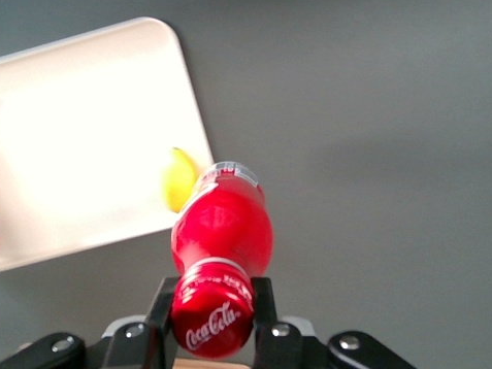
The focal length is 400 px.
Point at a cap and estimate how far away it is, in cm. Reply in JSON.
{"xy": [212, 301], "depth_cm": 12.0}
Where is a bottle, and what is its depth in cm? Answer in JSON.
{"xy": [222, 240], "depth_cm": 15.8}
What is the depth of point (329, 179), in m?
0.527
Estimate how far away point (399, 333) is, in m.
0.573
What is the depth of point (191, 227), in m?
0.167
